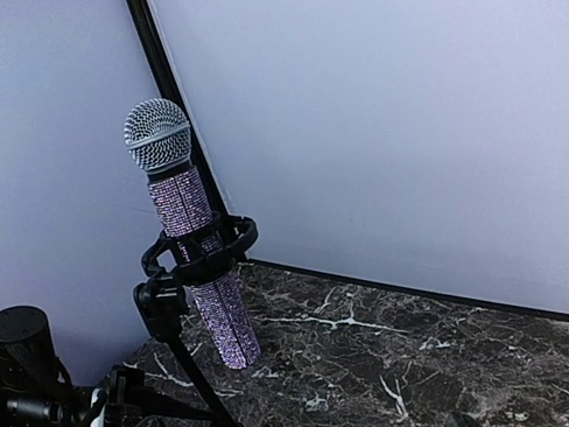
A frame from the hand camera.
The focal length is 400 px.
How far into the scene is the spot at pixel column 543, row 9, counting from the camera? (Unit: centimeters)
32.9 cm.
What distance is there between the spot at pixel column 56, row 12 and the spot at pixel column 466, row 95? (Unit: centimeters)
71.3 cm.
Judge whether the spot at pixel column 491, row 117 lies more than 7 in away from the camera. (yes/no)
Yes.
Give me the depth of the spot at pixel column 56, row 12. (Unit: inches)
24.0 in.
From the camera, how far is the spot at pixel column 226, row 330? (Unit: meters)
0.330 m.
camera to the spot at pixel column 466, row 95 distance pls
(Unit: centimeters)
44.1 cm.
